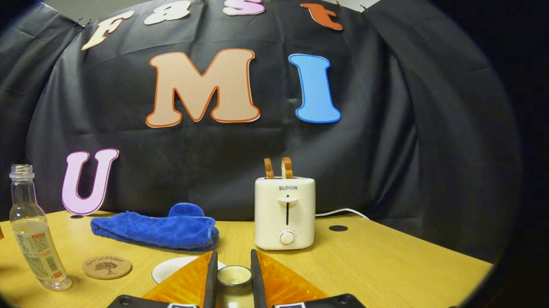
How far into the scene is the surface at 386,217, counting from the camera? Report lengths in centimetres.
67 cm
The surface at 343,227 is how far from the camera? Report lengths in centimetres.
55 cm
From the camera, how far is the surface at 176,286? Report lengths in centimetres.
7 cm
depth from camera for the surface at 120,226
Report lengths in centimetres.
34 cm
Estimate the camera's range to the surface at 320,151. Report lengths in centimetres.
67 cm
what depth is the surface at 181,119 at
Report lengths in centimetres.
61 cm
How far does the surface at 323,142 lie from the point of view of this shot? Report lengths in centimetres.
68 cm
